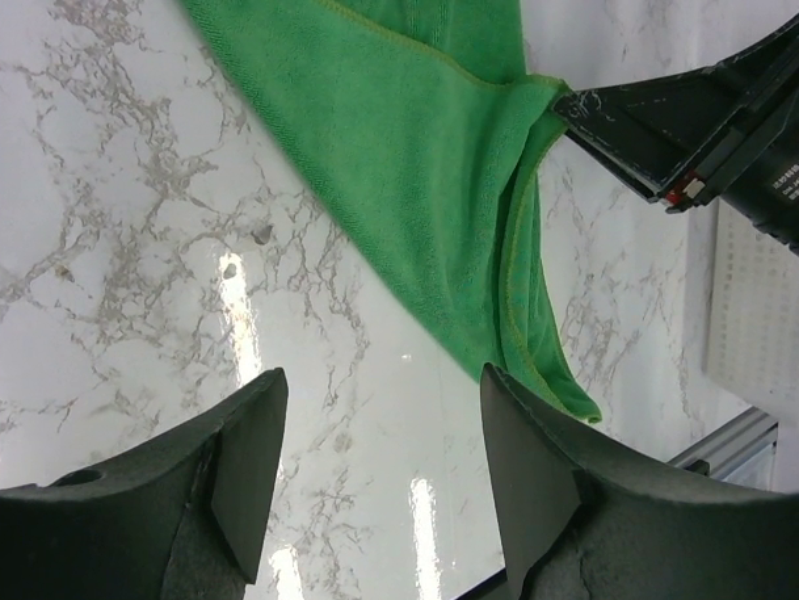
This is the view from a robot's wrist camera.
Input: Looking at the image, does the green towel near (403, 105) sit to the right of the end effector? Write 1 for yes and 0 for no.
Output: 1
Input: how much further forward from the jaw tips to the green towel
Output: ~0.193 meters
